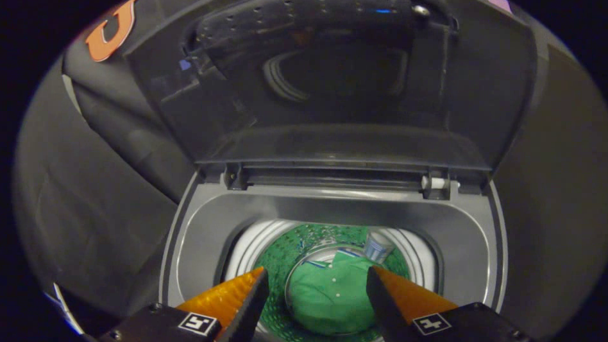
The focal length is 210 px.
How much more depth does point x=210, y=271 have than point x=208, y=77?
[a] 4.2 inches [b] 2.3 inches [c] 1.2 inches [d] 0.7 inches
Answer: [b]
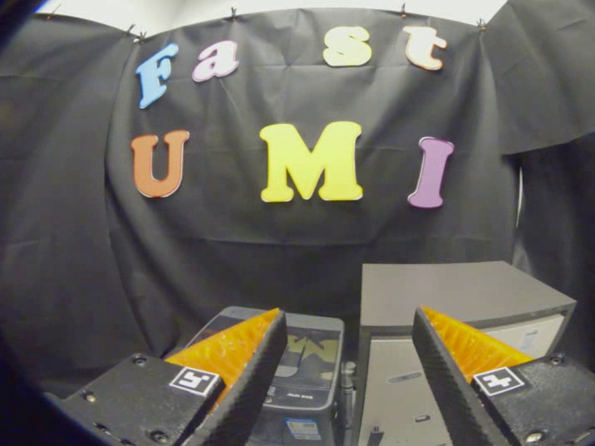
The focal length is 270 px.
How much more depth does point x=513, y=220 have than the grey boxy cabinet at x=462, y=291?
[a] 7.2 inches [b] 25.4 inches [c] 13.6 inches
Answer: [c]
